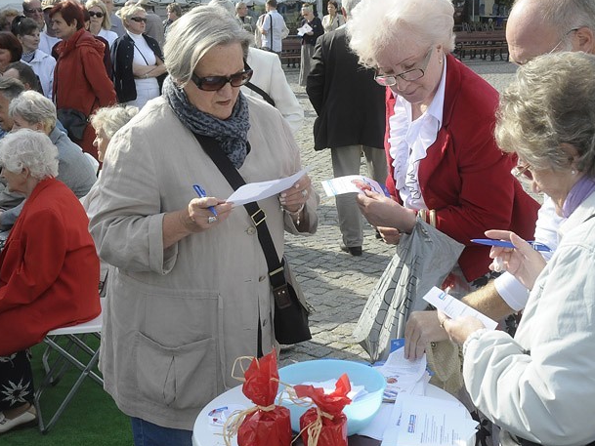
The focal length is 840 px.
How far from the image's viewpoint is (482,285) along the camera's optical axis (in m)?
3.11

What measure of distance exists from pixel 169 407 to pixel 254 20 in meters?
27.8

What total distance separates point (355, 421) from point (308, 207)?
949mm

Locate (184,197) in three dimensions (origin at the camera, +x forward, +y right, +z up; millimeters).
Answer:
(2631, -355, 80)

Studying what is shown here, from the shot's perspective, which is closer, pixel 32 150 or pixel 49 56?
pixel 32 150

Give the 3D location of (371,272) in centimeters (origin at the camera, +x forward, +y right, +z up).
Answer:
(689, 61, -41)

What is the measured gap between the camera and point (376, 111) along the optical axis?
23.6 ft

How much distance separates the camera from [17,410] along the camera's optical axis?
14.9 feet

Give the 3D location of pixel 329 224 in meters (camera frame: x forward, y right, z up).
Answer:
(8.46, 0.32, -0.02)

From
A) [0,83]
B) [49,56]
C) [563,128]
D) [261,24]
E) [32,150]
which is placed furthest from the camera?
[261,24]

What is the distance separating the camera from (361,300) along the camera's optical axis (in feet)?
20.6

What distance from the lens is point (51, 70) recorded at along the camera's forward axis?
27.6 ft

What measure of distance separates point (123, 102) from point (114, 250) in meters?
5.91

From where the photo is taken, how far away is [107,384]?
9.22ft

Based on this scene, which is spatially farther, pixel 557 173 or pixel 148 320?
pixel 148 320

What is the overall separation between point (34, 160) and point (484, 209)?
8.11ft

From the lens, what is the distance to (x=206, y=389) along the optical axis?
262 cm

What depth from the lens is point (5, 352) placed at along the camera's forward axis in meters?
4.26

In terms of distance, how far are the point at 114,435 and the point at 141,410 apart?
1912 millimetres

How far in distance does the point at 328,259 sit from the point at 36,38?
12.4 feet

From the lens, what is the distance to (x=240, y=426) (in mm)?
2123

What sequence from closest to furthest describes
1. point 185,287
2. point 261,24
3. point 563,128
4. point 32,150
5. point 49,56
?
1. point 563,128
2. point 185,287
3. point 32,150
4. point 49,56
5. point 261,24

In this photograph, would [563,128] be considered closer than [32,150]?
Yes
